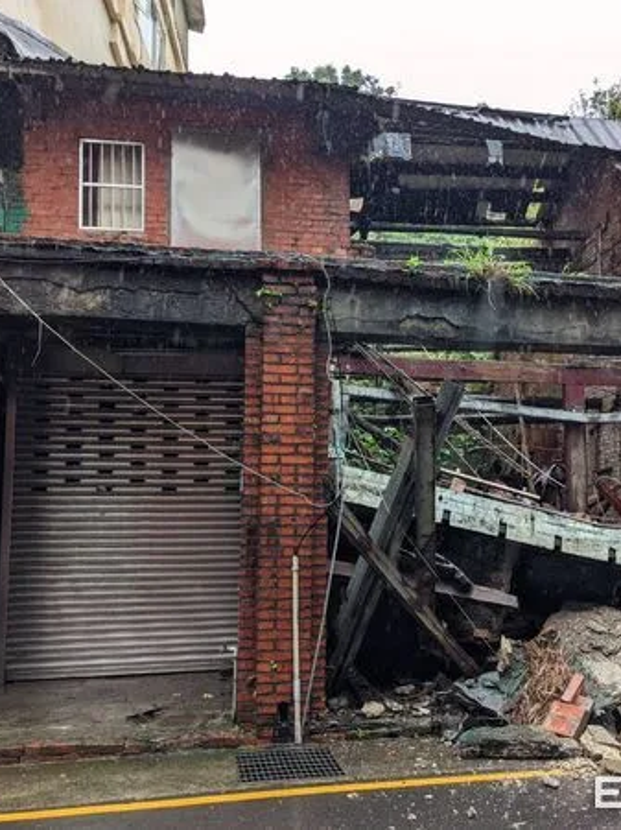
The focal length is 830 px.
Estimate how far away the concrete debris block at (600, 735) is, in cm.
673.4
